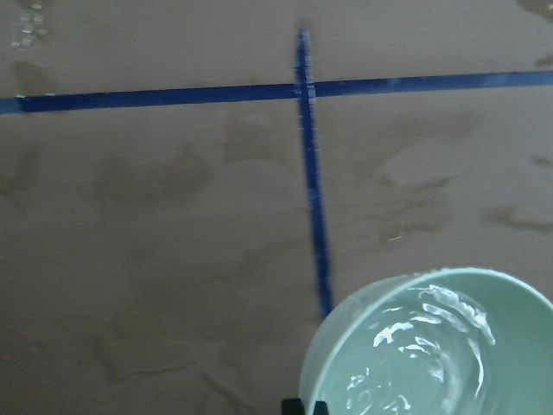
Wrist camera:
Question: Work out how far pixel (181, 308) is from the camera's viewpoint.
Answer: 26.8 cm

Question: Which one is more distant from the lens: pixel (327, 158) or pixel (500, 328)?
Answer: pixel (327, 158)

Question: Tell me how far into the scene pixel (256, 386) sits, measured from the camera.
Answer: 27.2 cm

